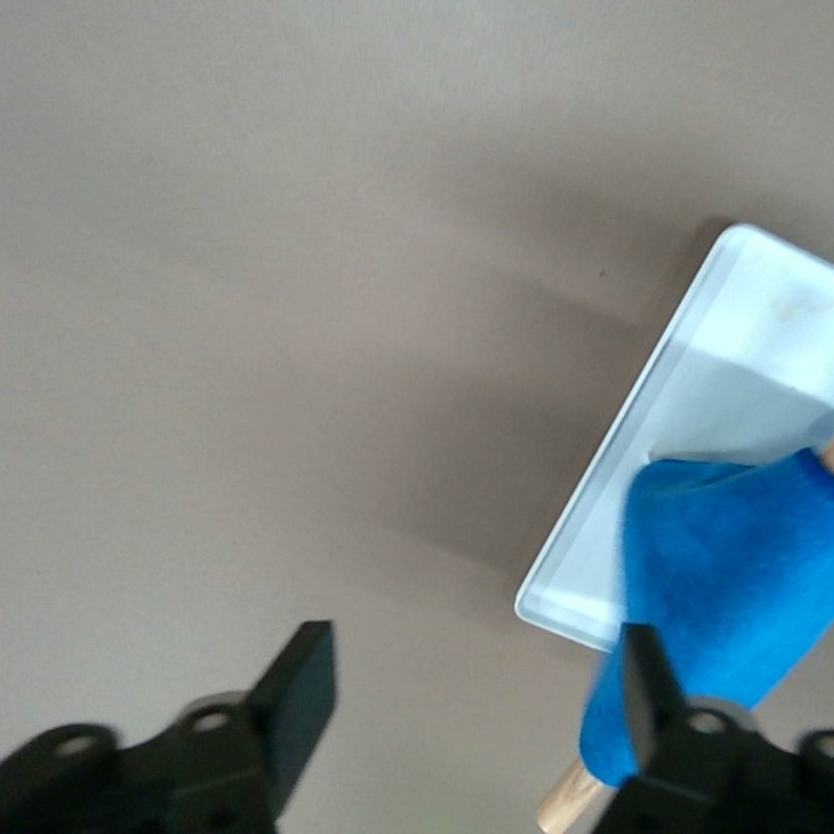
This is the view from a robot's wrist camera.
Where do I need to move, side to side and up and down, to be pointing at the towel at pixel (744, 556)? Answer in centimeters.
Move the gripper 8.5 cm right and 1.3 cm up.
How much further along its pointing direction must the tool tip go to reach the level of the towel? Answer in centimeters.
Estimated 6.0 cm.
